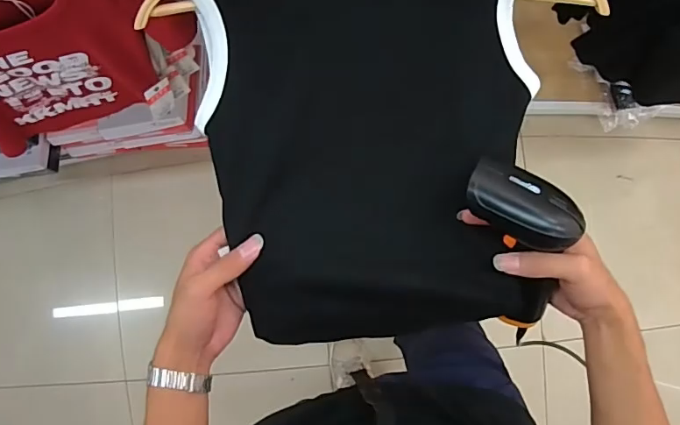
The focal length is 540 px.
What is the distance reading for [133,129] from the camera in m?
1.08

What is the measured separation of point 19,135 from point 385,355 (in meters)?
0.95

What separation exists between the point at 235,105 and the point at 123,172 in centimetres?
109.1

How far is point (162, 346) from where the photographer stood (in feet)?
1.44

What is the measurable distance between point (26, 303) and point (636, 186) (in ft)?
5.79

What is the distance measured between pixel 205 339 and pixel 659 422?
0.41 meters

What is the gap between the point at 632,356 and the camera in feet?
1.34

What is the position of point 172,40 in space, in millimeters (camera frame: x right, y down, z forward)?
(-222, -232, 665)

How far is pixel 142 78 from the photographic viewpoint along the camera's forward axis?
743mm

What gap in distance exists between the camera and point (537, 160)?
1.37 m

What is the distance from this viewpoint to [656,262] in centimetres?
137.2

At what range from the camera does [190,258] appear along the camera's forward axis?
0.47m

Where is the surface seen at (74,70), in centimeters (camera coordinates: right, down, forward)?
(-37.1, -21.0, 67.4)

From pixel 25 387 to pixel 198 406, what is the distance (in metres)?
1.17

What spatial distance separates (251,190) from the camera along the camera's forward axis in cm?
45.3

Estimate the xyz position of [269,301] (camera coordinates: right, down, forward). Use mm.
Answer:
(-62, 77, 466)

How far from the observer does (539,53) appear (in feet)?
4.19
